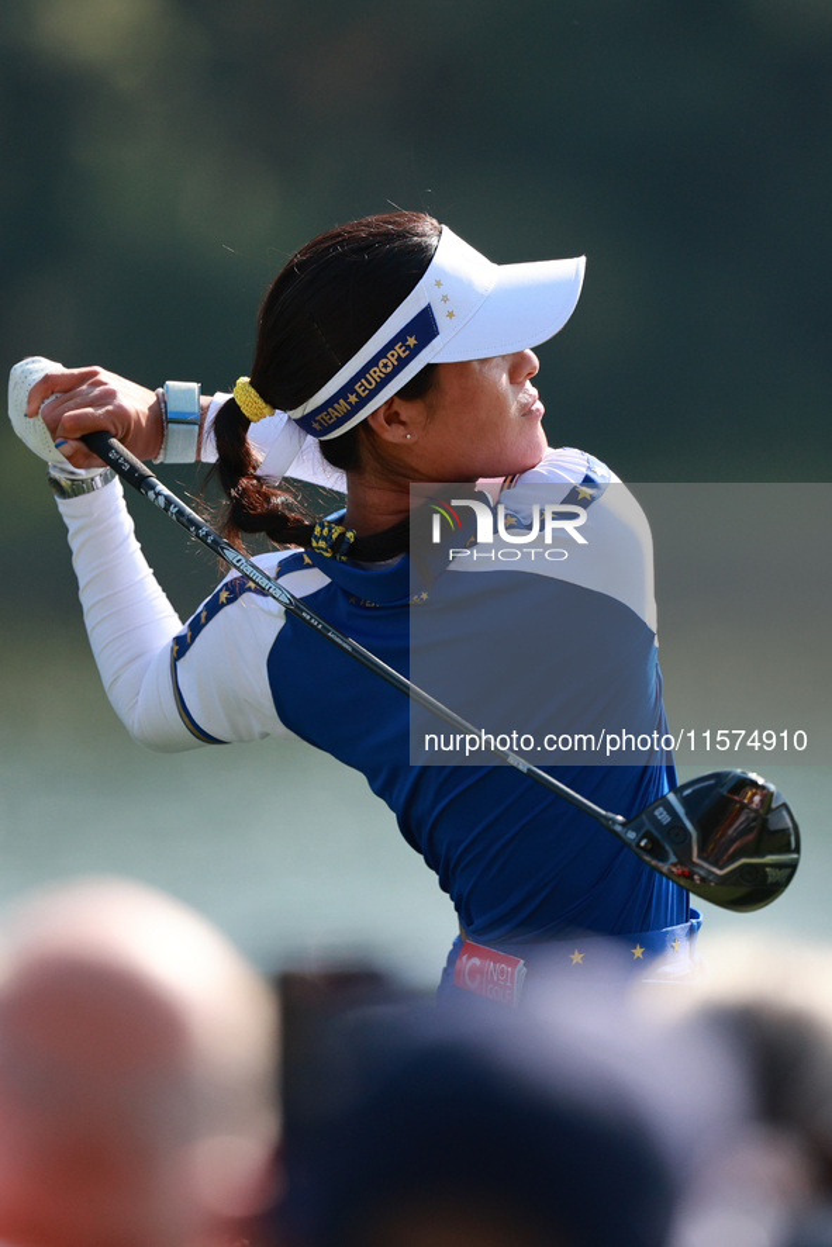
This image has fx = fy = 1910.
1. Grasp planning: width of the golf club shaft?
0.01 m.
